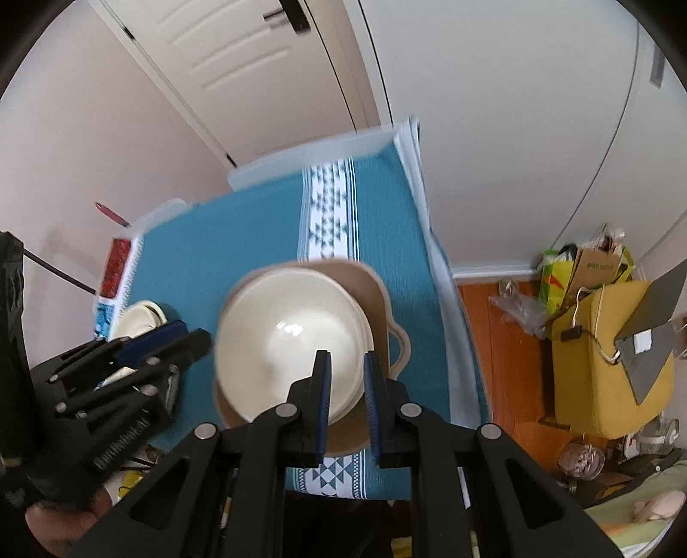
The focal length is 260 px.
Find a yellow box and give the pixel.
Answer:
(601, 356)

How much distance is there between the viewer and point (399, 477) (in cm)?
16.6

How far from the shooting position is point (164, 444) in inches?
9.05

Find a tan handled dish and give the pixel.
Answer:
(374,296)

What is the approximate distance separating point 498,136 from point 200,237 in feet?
1.693

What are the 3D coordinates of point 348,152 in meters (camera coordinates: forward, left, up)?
(0.293, -0.007, 0.172)

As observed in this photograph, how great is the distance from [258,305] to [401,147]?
0.738 feet

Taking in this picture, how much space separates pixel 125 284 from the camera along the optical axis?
1.246 ft

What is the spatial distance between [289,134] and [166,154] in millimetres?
588

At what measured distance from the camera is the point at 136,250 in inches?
15.97

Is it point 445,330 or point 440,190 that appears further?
point 440,190

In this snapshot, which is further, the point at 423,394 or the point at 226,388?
the point at 423,394

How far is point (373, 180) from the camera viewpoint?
0.906 feet

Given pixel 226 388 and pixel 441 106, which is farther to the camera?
pixel 441 106

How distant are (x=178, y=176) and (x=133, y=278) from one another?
2.700 ft

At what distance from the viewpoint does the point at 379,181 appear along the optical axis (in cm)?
27.3

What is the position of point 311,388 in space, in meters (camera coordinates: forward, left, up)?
(0.087, 0.011, -0.033)

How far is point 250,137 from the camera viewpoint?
1082mm

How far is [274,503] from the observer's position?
4.3 centimetres
